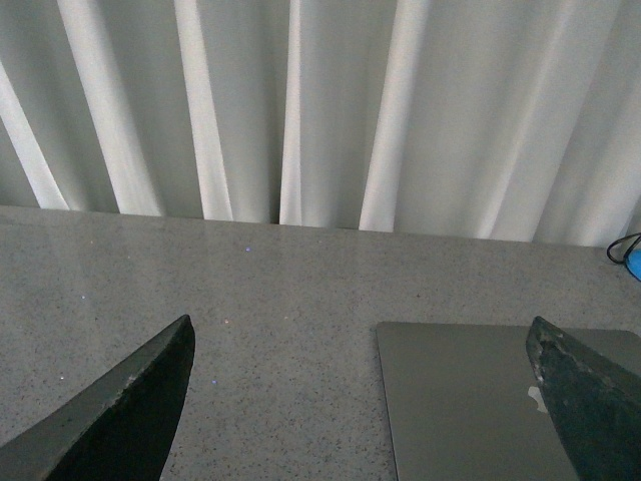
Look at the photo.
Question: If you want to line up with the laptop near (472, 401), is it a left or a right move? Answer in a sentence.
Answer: It's right for the laptop near (472, 401).

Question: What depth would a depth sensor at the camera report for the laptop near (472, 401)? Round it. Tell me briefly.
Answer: About 38 centimetres from the camera.

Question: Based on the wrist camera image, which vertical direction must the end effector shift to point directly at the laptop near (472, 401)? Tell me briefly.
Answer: In the picture, down.

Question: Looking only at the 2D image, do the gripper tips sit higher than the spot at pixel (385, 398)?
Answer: Yes.

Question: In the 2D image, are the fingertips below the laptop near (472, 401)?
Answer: No.

